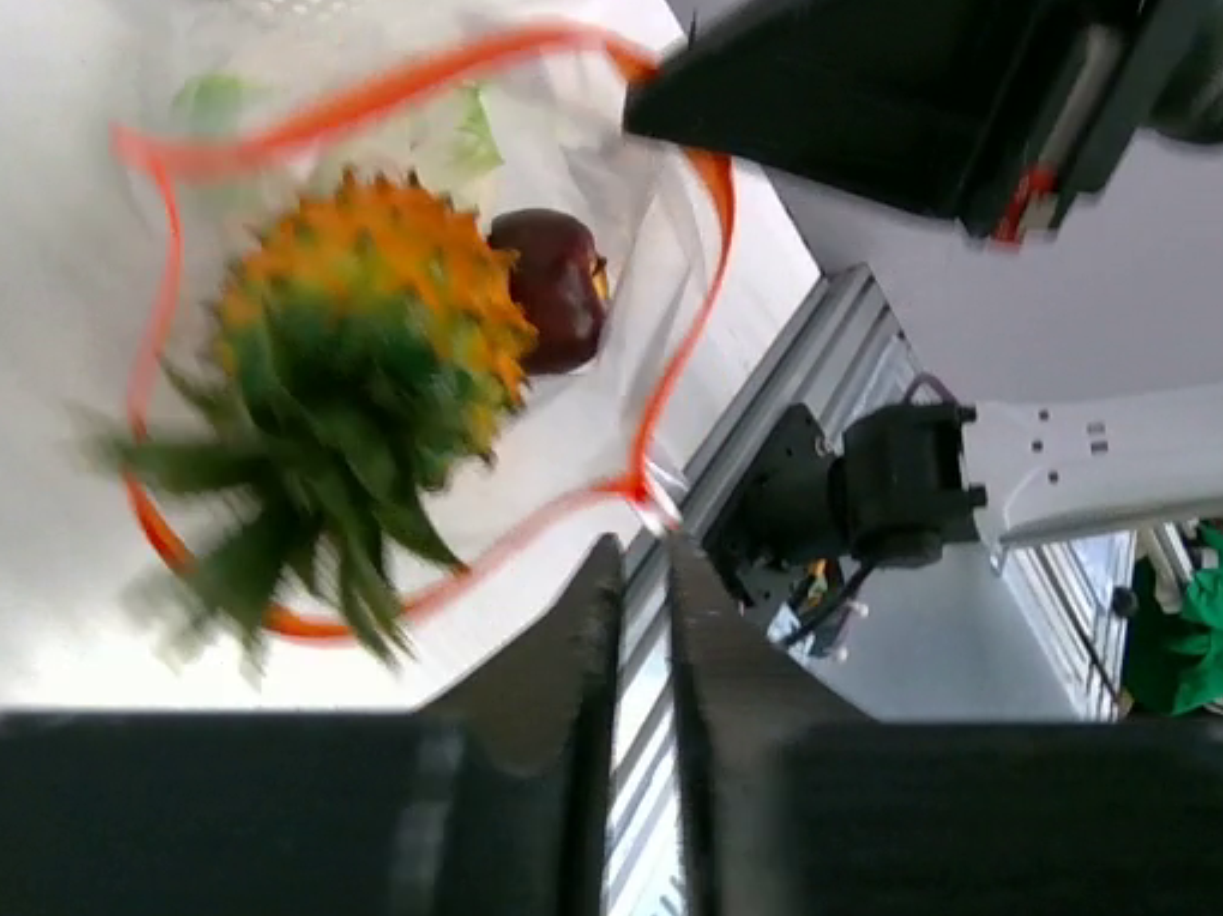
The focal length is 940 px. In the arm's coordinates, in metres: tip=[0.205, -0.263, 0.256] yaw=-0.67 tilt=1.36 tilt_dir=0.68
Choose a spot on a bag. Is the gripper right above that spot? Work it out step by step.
Bag: at (257, 109)
Where the gripper would land: (105, 680)
Offset right in the picture ≈ 0.013 m
Offset up in the picture ≈ 0.243 m
Picture right, in the arm's axes = (cos(yaw), sin(yaw)) = (cos(-0.67), sin(-0.67)) = (0.784, -0.621)
Picture up, in the arm's axes = (-sin(yaw), cos(yaw)) = (0.621, 0.784)
Move = offset right × picture right + offset up × picture up = 0.013 × (0.784, -0.621) + 0.243 × (0.621, 0.784) = (0.161, 0.182) m
Goal = tip + move = (0.205, -0.263) + (0.161, 0.182) = (0.366, -0.081) m
Distance to move = √(0.161² + 0.182²) = 0.243 m
Lined up (within 0.02 m)? 0.243 ≥ 0.02, so no
